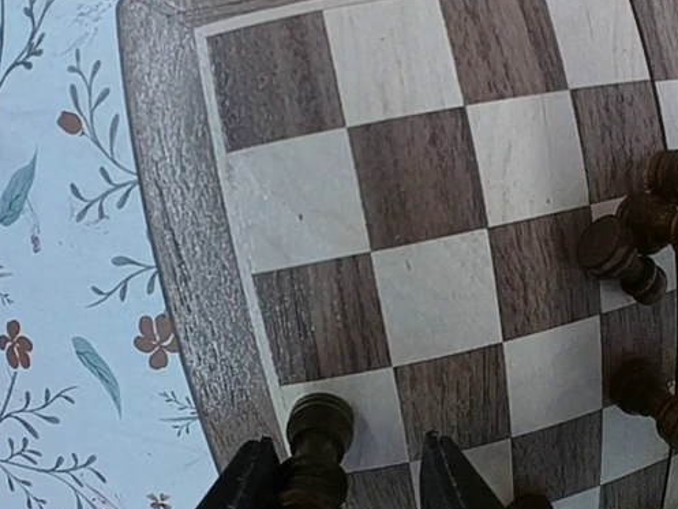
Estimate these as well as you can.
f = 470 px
Q1. Estimate the gripper-frame move that brings the fingertips to the dark pawn located at [606, 244].
(A) 6.2 cm to the left, 4.0 cm down, 2.5 cm forward (B) 6.2 cm to the right, 4.0 cm up, 2.5 cm forward (C) 6.2 cm to the right, 4.0 cm down, 2.5 cm forward (D) 6.2 cm to the left, 4.0 cm up, 2.5 cm forward
A1. (B)

